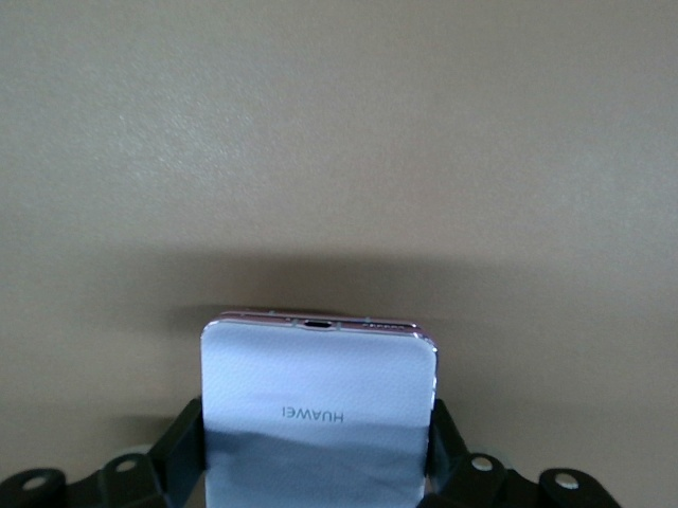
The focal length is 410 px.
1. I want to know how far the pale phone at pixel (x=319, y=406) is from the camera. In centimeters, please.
Estimated at 13.2 centimeters.
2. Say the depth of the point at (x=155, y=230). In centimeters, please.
The point at (x=155, y=230) sits about 14.1 centimeters away.
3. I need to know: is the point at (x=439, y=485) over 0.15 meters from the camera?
No.
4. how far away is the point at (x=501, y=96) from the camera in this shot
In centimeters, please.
It's 15.2 centimeters away.
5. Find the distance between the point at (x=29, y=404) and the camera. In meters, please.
I'd estimate 0.142 meters.
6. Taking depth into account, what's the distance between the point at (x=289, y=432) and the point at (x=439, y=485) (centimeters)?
My estimate is 4.9 centimeters.
